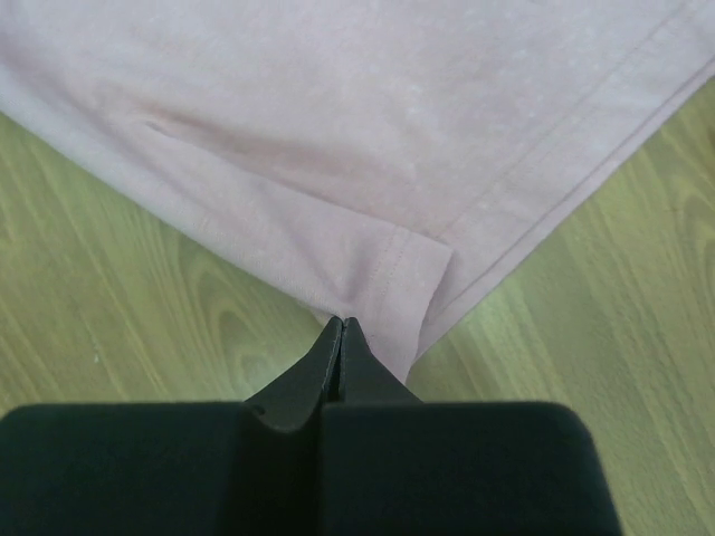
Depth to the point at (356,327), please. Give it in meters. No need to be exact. 0.14 meters.
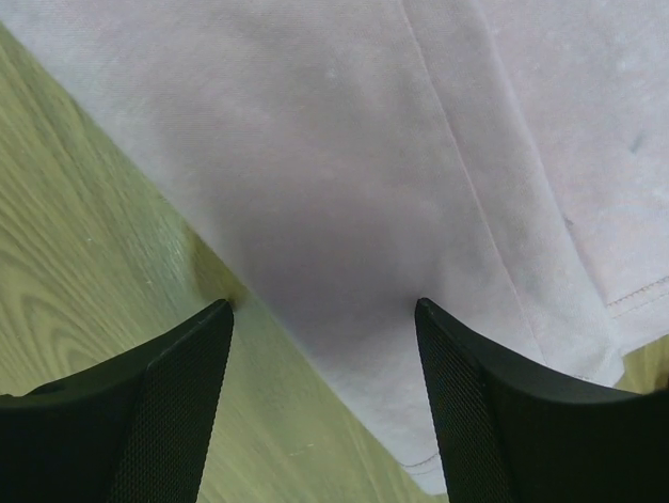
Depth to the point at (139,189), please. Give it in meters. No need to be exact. 0.13 meters.
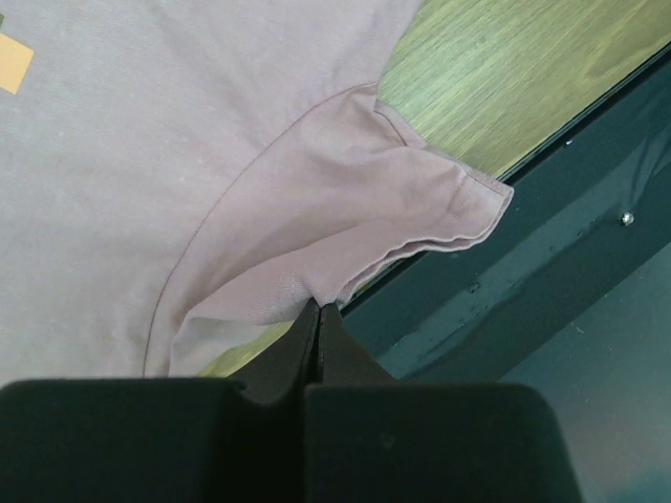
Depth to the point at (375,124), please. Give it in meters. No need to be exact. 0.22 meters.
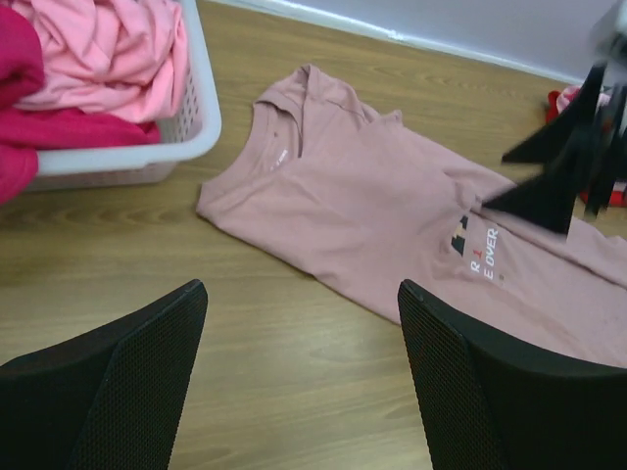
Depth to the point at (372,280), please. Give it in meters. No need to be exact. 0.41 meters.
